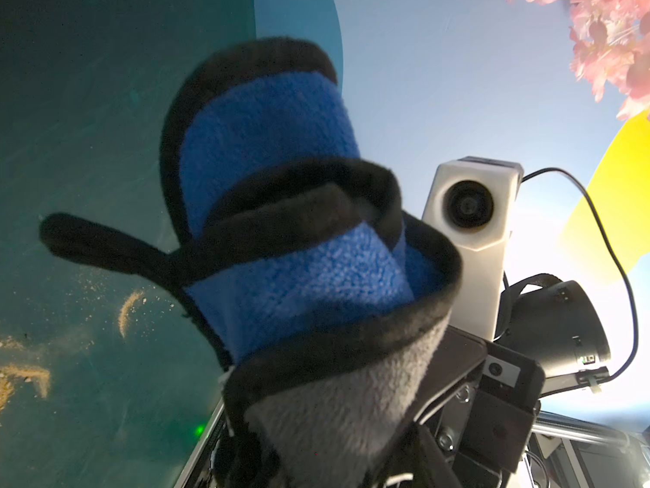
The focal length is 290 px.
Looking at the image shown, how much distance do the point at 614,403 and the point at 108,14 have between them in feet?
3.409

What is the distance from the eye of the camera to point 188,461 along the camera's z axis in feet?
1.129

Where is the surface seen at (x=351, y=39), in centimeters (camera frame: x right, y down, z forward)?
(3.5, -23.6, 37.2)

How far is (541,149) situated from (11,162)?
525 mm

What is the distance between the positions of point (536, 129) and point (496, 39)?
0.411 feet

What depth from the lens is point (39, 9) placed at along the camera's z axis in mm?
162

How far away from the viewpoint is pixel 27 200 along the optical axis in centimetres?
16.5

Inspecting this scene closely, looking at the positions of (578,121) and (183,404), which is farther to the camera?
(578,121)

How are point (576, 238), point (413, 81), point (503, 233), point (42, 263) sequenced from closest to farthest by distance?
point (503, 233) → point (42, 263) → point (413, 81) → point (576, 238)

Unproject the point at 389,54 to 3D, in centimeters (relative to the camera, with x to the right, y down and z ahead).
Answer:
(8.3, -22.3, 37.4)

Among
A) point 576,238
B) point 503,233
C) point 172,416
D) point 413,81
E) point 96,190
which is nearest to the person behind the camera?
point 503,233

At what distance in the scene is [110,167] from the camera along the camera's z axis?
0.207m

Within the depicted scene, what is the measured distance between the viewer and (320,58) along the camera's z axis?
0.224ft

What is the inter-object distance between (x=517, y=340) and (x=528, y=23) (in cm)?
35.0

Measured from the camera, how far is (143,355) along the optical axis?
0.255 m

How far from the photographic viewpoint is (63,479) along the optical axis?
199mm

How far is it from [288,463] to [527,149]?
48.1 centimetres

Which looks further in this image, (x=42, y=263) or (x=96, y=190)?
(x=96, y=190)

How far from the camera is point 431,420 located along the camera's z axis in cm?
12.8

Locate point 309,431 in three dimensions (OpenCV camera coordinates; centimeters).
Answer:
(-0.3, 3.7, 6.0)

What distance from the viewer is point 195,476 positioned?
36.1cm

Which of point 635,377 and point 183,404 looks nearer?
point 183,404

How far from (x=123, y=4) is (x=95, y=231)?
0.671ft
